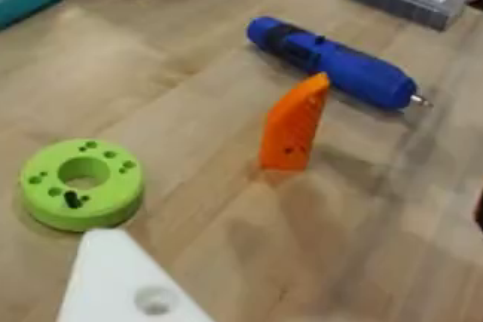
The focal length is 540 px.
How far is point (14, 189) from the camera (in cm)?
40.2
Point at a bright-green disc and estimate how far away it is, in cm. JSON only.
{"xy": [80, 175], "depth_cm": 41.8}
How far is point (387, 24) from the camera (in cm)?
76.6
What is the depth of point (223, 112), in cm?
52.5
